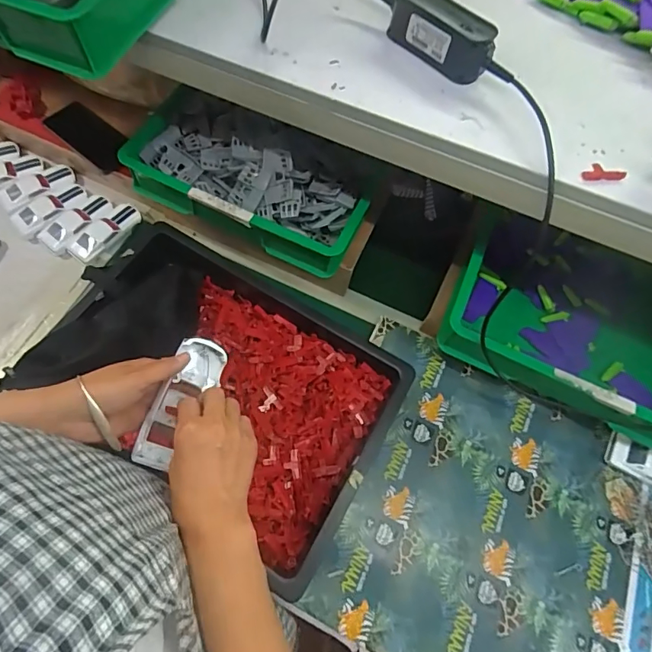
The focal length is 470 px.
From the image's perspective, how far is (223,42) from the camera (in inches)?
20.27

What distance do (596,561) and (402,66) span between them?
0.675 m

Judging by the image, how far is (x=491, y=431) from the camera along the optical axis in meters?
0.734

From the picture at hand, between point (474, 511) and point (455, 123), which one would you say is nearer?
point (455, 123)

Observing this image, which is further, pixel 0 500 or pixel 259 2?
pixel 259 2

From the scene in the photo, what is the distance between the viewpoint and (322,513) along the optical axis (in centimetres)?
61.8

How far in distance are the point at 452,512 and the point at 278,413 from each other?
27.2 centimetres

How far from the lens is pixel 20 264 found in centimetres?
77.0

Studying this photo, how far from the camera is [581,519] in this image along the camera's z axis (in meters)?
0.702

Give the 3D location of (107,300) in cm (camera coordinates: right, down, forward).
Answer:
(-31.5, -3.8, 65.8)

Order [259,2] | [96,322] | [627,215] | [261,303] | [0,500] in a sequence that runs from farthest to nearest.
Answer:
[261,303], [96,322], [259,2], [627,215], [0,500]

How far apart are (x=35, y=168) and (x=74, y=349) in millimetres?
436

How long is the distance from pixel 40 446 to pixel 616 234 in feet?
1.754

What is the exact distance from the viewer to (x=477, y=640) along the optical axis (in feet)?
2.084

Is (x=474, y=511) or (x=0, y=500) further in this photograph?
(x=474, y=511)

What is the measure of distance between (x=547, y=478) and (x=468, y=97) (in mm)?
533

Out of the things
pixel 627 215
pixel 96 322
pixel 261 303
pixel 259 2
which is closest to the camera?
pixel 627 215

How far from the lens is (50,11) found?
394 mm

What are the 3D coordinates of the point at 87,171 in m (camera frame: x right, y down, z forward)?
(-0.452, -0.294, 0.838)

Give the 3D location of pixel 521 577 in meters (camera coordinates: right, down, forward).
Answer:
(0.250, 0.320, 0.667)

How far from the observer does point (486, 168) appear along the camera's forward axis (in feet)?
1.562

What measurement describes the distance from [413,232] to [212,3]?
1.722 ft

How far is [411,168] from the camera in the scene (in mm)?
521
